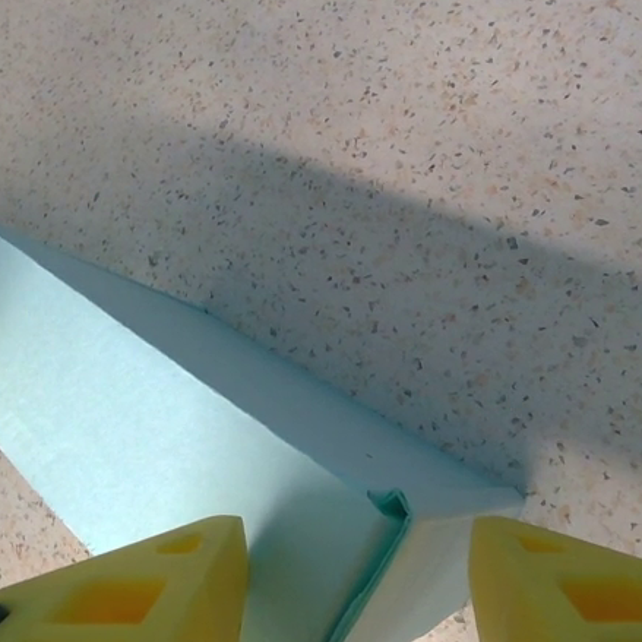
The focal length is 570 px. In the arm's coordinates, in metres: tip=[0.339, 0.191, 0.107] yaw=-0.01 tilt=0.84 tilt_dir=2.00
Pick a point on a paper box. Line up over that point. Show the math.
Paper box: pixel (158, 430)
Going straight down, the gripper lands at: (357, 544)
Gap right in the image: about -0.039 m
Gap up in the image: about 0.021 m
Image right, in the arm's axes = (cos(yaw), sin(yaw)) = (cos(-0.01), sin(-0.01)) = (1.000, -0.010)
Image up, in the arm's axes = (-sin(yaw), cos(yaw)) = (0.010, 1.000)
Move = gap right * image right + gap up * image up = -0.039 * (1.000, -0.010) + 0.021 * (0.010, 1.000) = (-0.039, 0.021) m
Goal = tip + move = (0.339, 0.191) + (-0.039, 0.021) = (0.300, 0.212) m
Length of the move = sqrt((-0.039)^2 + 0.021^2) = 0.044 m
Lined up to begin with (within 0.02 m)? 0.044 >= 0.02, so no
